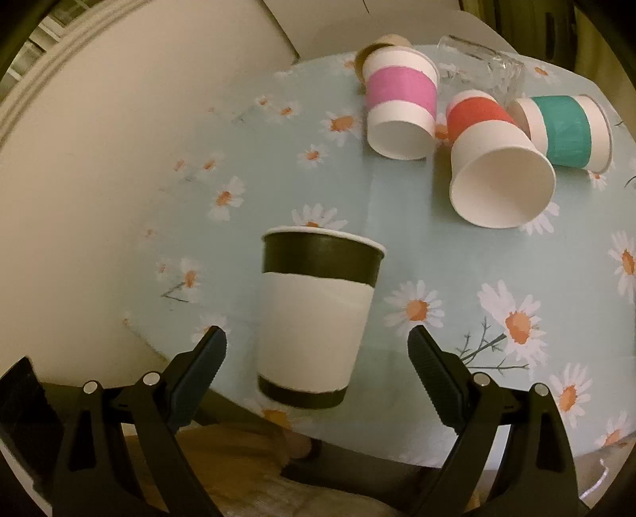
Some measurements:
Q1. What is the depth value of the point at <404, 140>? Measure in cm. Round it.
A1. 16 cm

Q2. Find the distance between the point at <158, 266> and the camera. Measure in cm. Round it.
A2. 29 cm

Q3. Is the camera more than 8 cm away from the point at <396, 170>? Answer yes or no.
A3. yes

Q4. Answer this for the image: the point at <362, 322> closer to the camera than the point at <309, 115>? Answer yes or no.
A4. yes

